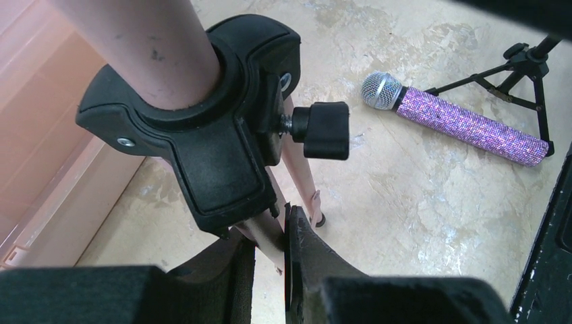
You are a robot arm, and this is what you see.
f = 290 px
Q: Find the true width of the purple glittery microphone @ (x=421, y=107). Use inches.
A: 1.5
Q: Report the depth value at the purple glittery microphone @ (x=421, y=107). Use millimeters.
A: 381
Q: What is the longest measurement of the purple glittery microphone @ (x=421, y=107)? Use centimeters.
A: 23.8
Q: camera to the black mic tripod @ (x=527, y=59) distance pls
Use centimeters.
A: 33.7
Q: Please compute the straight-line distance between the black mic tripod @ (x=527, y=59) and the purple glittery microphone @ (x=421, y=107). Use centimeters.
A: 12.4
